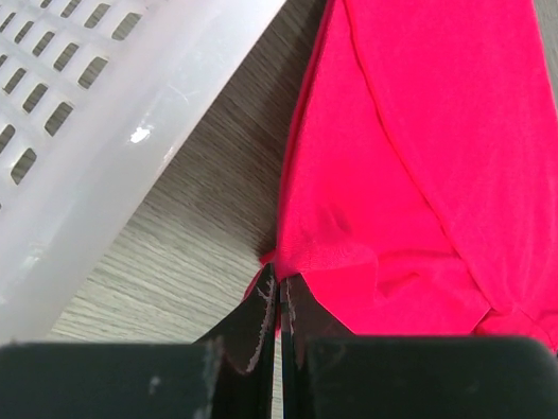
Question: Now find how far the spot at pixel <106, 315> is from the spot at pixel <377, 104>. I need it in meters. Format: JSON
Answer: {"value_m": 0.176}

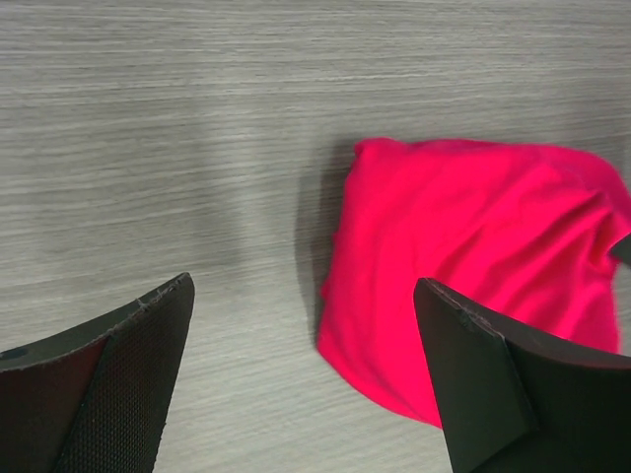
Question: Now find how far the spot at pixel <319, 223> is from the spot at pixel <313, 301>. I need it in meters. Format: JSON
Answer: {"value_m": 0.050}

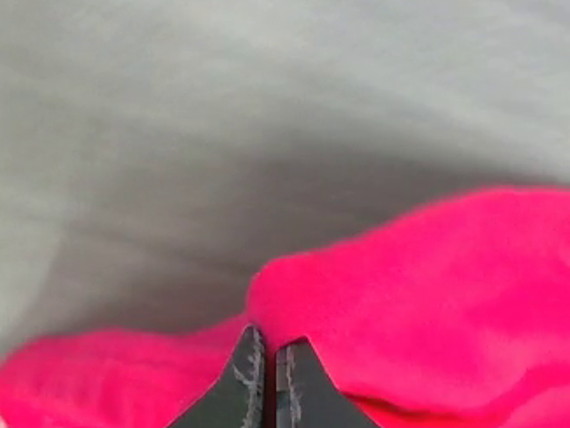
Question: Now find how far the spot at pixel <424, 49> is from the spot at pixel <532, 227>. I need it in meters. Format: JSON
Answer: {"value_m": 0.099}

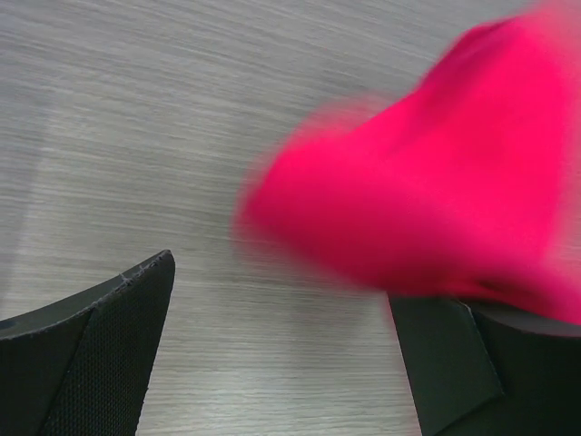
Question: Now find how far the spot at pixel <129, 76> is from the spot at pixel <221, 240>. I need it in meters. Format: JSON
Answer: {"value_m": 0.153}

